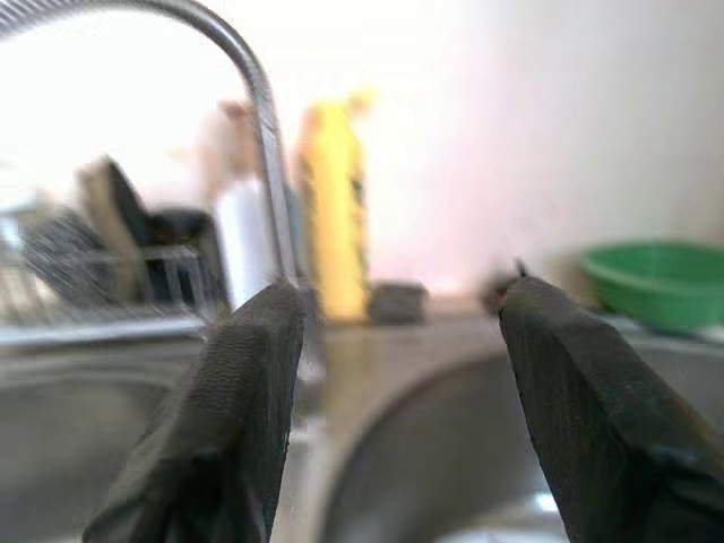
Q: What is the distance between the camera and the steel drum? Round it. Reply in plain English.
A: This photo doesn't show any steel drum.
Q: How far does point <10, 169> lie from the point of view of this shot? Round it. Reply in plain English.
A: Relative to the camera, point <10, 169> sits at a depth of 38 cm.
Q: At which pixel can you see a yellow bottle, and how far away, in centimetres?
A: <334, 208>, 39 cm
